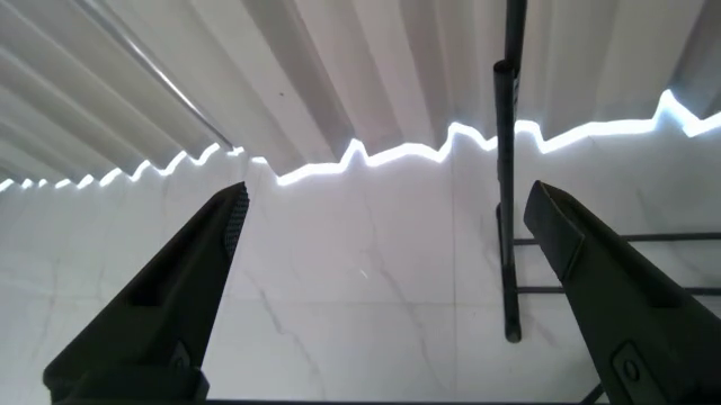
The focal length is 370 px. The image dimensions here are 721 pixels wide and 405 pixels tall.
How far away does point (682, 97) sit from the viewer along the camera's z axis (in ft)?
3.37

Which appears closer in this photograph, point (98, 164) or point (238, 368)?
point (238, 368)

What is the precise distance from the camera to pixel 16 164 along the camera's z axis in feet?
5.45

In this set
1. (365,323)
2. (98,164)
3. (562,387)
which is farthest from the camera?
(98,164)

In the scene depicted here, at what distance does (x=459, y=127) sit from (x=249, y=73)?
699 mm

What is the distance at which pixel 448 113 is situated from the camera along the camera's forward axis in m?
1.18

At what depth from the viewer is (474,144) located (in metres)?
1.24

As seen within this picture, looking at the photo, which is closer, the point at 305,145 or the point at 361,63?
the point at 361,63

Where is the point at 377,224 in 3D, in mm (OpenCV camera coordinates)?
(61, 58, 1219)

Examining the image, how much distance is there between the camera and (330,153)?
1.33m

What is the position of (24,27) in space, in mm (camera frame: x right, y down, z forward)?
(-993, -535, 1072)

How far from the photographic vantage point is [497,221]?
1100 millimetres

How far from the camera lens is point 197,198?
149.2 centimetres

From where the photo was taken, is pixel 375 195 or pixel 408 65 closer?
pixel 408 65

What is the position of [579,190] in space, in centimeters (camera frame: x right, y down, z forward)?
(65.3, -4.9, 108.3)

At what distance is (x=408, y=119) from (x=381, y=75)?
18.2cm

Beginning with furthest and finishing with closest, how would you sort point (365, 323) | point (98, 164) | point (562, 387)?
point (98, 164)
point (365, 323)
point (562, 387)

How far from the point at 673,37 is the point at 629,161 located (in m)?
0.35

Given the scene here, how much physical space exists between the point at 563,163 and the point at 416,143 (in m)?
0.46

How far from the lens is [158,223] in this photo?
4.929ft

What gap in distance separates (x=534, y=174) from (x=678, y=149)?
39.2 centimetres

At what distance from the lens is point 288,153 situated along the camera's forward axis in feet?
4.45

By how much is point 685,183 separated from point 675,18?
0.45m
